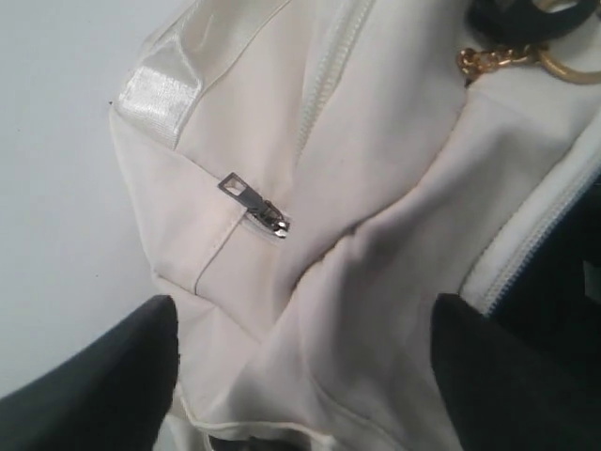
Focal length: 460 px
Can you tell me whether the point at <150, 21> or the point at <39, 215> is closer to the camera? the point at <39, 215>
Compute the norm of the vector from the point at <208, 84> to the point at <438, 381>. roughly 19.2 cm
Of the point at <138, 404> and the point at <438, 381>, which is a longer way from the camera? the point at <438, 381>
